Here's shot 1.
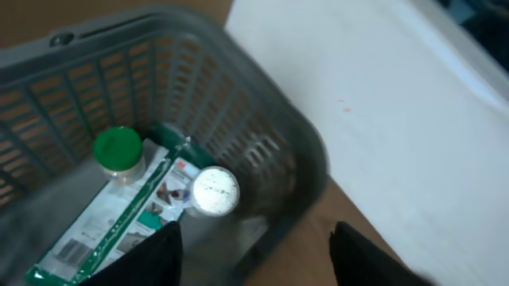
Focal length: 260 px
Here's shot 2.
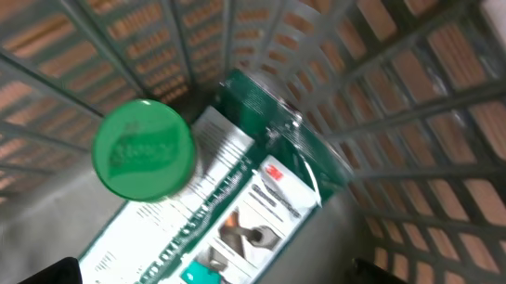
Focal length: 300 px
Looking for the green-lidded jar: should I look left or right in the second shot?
left

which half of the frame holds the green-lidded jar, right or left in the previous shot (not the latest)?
left

